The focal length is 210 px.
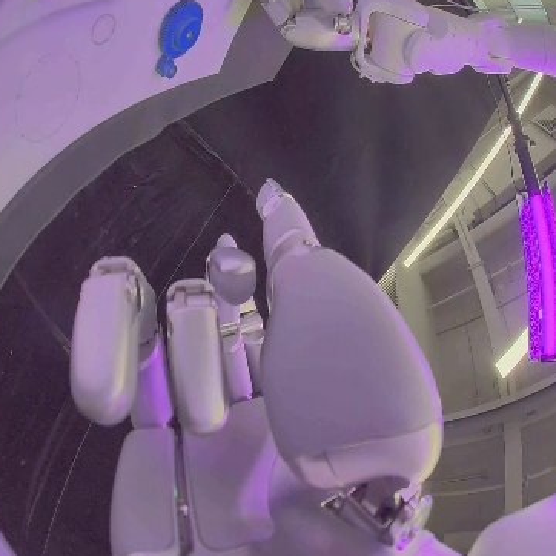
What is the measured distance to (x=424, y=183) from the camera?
3.354ft

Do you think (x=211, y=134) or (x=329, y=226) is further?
(x=329, y=226)

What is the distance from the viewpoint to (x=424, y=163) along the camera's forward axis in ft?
3.140

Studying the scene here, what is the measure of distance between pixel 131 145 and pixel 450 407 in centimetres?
317.3

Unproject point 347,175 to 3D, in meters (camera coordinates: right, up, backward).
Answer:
(0.379, 0.446, -1.036)

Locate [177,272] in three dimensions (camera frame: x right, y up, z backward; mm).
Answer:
(-398, 15, -769)

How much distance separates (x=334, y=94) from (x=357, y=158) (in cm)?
30.1

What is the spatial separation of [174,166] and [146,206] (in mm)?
191

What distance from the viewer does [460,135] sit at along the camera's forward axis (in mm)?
833

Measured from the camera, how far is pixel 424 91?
742 millimetres

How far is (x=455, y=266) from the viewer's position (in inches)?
87.02

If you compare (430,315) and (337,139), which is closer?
(337,139)

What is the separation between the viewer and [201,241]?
84.7cm

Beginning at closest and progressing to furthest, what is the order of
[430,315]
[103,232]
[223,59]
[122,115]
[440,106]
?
[122,115], [223,59], [103,232], [440,106], [430,315]

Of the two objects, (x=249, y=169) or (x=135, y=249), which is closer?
(x=135, y=249)

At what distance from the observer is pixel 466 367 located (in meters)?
1.842

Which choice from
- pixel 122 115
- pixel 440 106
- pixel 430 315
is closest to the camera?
pixel 122 115

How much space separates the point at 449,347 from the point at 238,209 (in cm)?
284.3

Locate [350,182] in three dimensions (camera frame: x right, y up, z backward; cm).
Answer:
(40.1, 42.5, -105.4)

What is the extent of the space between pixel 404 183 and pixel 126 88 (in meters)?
1.302

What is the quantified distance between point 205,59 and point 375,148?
982mm

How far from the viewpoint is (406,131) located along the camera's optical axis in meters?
0.873

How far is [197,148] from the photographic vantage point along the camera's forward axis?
86.5 cm
